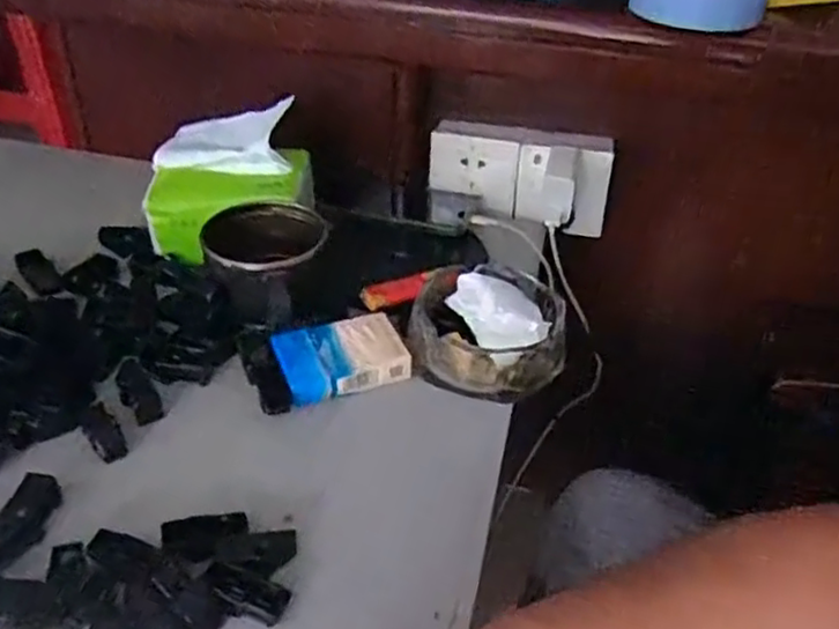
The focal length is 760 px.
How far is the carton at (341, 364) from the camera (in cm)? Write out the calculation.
Opposite edges: (282, 373), (405, 344)
Physical span ≈ 9.2 cm
Span in the image = sqrt((405 - 282)^2 + (373 - 344)^2) = 126 px
Depth = focal length * physical span / span in the image = 760 * 9.2 / 126 = 55.5 cm
